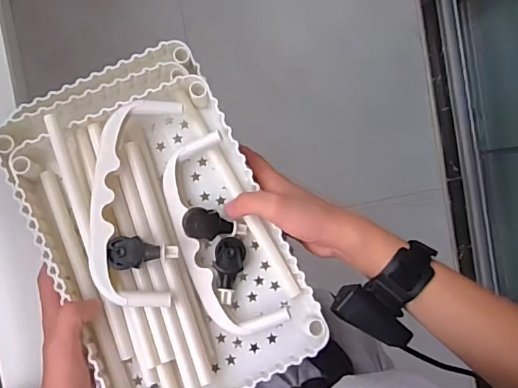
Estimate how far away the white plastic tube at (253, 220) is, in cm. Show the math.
Edges: (211, 148), (296, 295)
Real size ≈ 16.3 cm
Size in the image = √((296 - 211)² + (295 - 148)²) = 170 px
Focal length ≈ 490 px
Depth = focal length · real size / size in the image = 490 · 16.3 / 170 = 47.0 cm
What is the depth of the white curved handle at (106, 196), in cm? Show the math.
Edges: (138, 100), (128, 306)
Real size ≈ 18.5 cm
Size in the image = √((138 - 128)² + (306 - 100)²) = 206 px
Depth = focal length · real size / size in the image = 490 · 18.5 / 206 = 44.0 cm
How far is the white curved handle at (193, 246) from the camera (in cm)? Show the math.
Edges: (181, 147), (255, 333)
Real size ≈ 18.6 cm
Size in the image = √((255 - 181)² + (333 - 147)²) = 200 px
Depth = focal length · real size / size in the image = 490 · 18.6 / 200 = 45.6 cm
